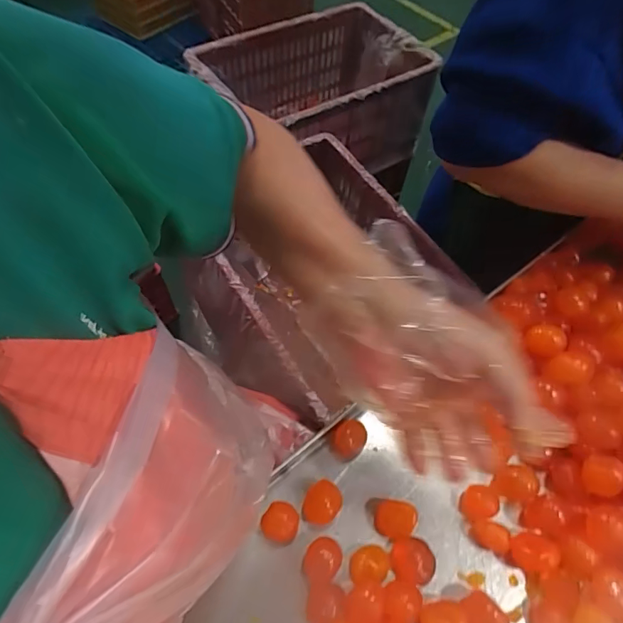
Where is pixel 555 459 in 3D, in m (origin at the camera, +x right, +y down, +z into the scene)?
(0.213, 0.129, 0.390)

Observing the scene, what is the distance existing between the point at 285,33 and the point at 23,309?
995 mm

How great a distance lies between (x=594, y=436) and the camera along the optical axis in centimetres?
37.9

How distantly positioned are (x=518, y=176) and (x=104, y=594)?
1.475 ft

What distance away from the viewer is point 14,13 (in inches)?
7.40

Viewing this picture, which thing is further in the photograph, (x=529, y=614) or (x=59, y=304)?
(x=529, y=614)

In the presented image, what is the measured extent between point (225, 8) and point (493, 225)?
146.2 centimetres

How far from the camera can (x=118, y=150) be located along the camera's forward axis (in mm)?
209

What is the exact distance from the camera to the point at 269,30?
0.95 meters

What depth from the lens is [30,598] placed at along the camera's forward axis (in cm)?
16.8

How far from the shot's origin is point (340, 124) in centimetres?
90.7

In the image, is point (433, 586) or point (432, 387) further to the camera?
point (433, 586)

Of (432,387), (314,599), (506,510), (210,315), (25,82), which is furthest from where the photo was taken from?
(210,315)

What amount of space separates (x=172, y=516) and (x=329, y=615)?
0.595 ft

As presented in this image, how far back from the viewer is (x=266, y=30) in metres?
0.95

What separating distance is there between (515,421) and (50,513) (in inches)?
8.78

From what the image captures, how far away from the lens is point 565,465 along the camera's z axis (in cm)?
38.4

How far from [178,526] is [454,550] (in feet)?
0.81

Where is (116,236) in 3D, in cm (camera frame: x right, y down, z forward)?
(-9.3, -3.6, 21.3)

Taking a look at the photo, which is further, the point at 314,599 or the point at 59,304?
the point at 314,599

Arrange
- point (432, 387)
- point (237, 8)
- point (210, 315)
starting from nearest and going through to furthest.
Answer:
point (432, 387)
point (210, 315)
point (237, 8)

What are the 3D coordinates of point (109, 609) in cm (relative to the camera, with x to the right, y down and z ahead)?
(-8.8, 13.1, 19.6)

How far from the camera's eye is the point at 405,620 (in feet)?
1.05
